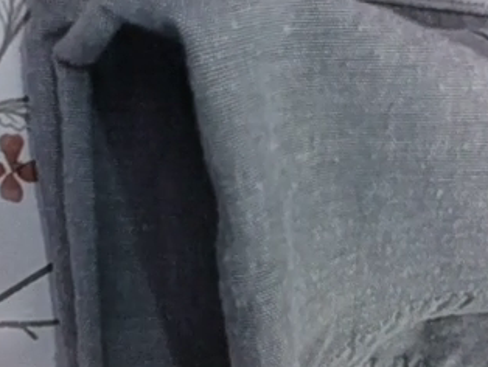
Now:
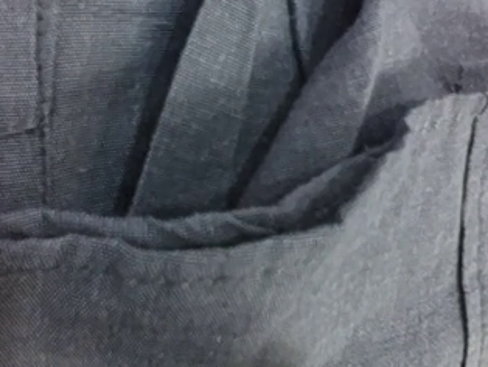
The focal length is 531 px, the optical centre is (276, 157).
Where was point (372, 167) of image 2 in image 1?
out of view
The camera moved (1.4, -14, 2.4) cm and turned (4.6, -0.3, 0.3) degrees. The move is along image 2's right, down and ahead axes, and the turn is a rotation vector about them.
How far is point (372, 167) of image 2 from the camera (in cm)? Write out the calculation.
Match in image 1: out of view, so can't triangulate
Depth by eye ≈ 9.2 cm
